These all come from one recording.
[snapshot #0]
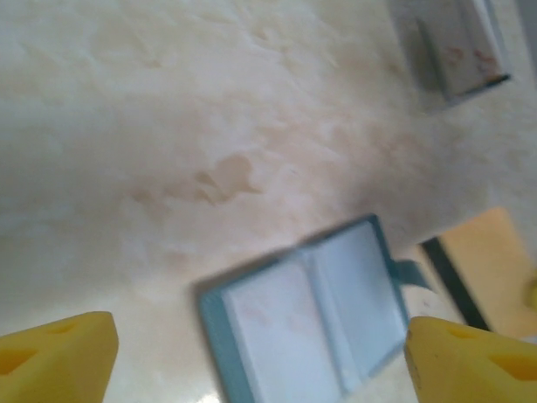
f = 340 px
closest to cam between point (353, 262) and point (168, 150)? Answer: point (168, 150)
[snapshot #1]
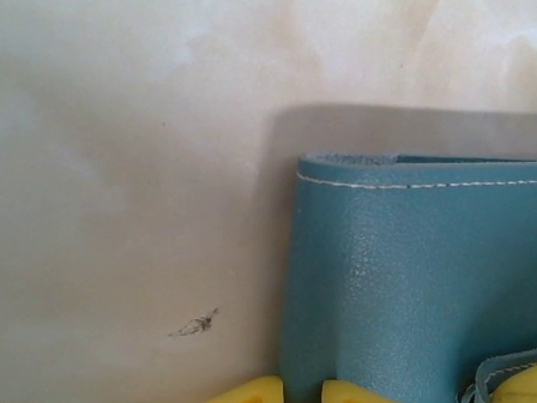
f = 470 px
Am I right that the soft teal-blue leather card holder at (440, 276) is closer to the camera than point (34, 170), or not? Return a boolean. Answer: false
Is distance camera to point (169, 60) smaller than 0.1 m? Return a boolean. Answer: true
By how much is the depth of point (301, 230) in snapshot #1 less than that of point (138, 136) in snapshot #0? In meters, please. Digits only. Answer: 0.100
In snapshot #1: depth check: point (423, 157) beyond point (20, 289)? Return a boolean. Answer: true
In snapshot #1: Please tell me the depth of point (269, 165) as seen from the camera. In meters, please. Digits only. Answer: 0.082
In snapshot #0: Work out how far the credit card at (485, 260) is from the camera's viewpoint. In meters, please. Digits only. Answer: 0.200
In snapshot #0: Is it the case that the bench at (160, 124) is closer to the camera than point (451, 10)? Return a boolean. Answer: true
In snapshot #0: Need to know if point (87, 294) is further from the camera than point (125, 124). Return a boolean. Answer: false
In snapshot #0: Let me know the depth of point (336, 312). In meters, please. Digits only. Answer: 0.234
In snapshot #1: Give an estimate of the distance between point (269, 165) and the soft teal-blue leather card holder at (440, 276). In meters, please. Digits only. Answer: 0.040
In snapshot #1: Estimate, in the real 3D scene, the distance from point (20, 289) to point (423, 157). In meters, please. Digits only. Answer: 0.074
